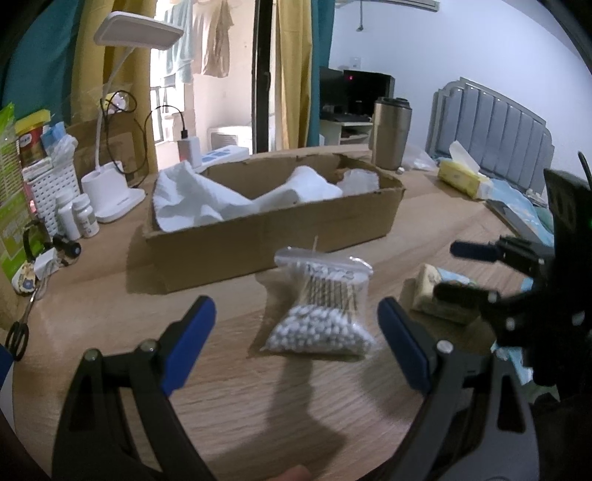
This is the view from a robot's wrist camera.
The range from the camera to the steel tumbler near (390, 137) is 0.42 m.
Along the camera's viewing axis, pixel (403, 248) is 0.25 m out.
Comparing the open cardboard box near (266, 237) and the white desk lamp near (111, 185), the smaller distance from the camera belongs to the open cardboard box.
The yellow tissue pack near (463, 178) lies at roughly 0.38 m from the camera.
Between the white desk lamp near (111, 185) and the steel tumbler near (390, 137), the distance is 0.55 m.
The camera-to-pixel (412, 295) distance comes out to 0.19 m.
